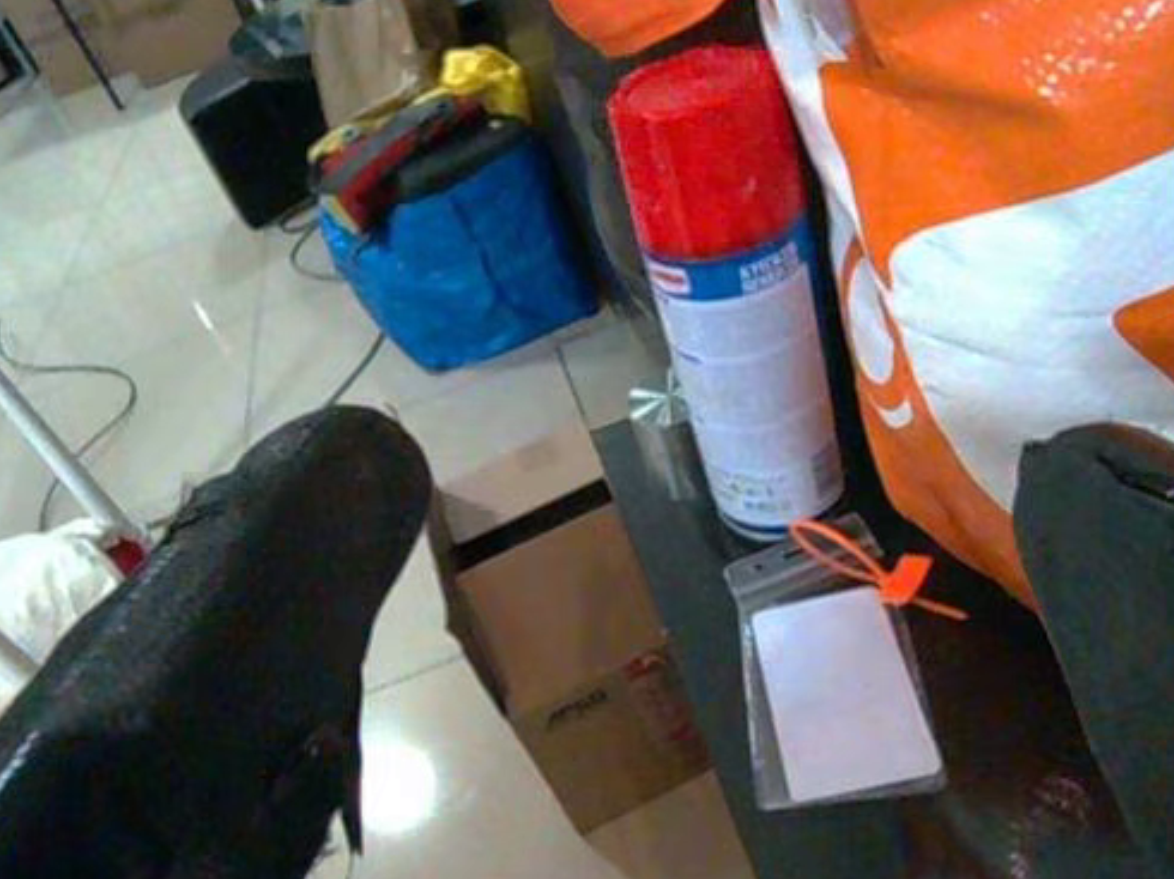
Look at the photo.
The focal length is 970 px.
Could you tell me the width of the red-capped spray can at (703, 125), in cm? approx. 5.8 centimetres
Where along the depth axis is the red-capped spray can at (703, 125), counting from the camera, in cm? approx. 29.6 centimetres
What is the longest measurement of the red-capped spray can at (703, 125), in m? approx. 0.193 metres
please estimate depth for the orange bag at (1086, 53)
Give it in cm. approx. 20.5 centimetres
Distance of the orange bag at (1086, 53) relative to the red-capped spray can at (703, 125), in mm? approx. 119 millimetres
